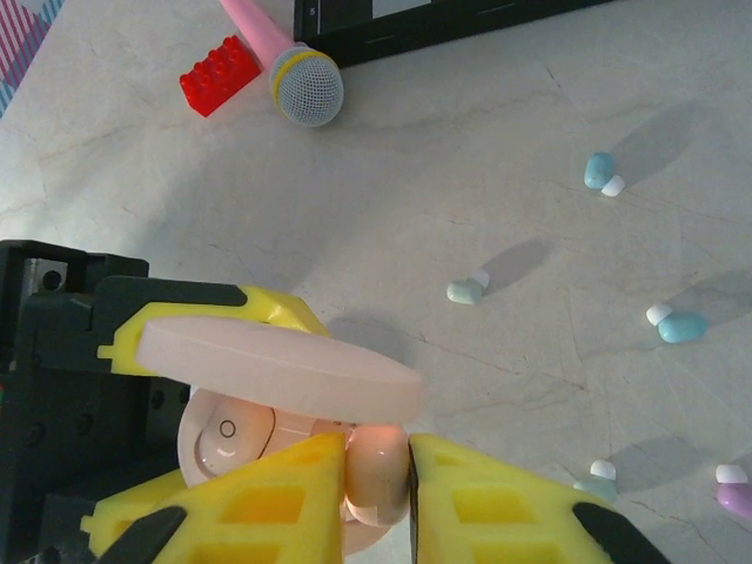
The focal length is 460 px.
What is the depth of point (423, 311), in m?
0.304
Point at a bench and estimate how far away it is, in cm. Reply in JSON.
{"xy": [494, 154], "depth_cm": 30.5}
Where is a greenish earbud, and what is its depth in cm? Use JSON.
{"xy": [467, 293], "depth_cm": 28.4}
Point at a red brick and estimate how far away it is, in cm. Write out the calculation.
Position in the image: (220, 76)
Edge pixels: (187, 101), (249, 51)
Size in pixels = √((249 − 187)² + (101 − 51)²) = 80 px
Physical size ≈ 6.6 cm
Depth = focal length × physical size ÷ size in pixels = 460 × 6.6 ÷ 80 = 38.0 cm
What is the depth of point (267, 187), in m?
0.364
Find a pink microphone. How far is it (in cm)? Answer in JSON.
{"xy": [295, 73], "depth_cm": 31.0}
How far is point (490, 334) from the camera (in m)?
0.287
